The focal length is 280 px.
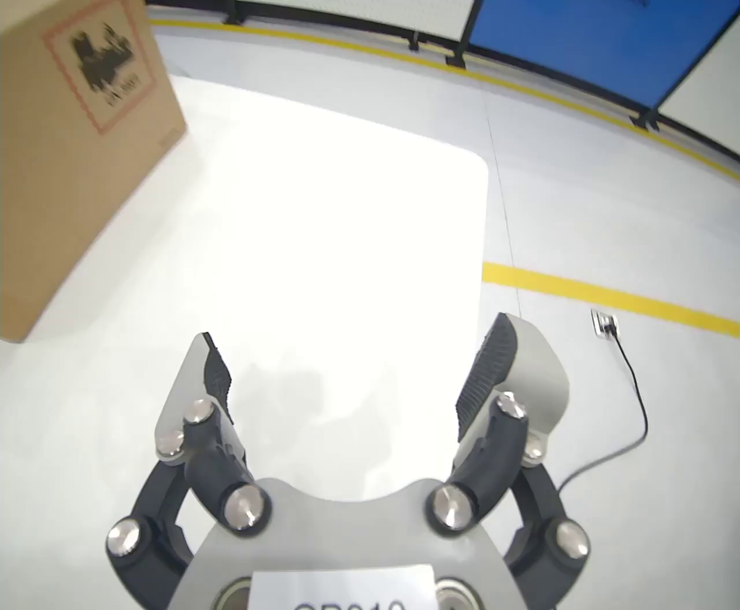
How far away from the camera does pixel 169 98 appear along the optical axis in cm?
29.5

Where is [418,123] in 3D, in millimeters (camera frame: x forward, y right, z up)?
(1437, 273, 929)

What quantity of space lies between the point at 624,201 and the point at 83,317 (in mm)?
1969

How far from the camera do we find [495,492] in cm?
6.2

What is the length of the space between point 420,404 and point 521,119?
1.94 metres

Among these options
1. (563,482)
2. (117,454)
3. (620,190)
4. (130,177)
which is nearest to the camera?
(117,454)

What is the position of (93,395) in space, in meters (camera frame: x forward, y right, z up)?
(0.215, -0.219, -0.075)

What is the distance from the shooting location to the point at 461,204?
34.4 cm

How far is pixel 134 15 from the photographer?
0.22m

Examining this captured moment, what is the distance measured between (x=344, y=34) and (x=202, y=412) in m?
2.43

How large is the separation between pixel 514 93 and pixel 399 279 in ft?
6.88

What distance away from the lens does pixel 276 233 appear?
29.8cm

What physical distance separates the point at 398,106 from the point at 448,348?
1656 millimetres

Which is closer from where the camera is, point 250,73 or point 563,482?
point 563,482

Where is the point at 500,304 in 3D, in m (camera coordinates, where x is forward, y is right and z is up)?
(0.863, 0.416, -0.012)

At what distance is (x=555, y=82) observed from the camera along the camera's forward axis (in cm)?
180.8

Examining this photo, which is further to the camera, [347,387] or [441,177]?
[441,177]

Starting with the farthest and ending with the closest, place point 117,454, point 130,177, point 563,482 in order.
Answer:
1. point 563,482
2. point 130,177
3. point 117,454

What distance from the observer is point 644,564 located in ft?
1.90

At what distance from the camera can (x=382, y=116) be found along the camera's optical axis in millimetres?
1435

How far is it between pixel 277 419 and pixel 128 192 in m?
0.28

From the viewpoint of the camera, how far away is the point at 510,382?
8.1 centimetres

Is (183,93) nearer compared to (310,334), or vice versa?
(310,334)
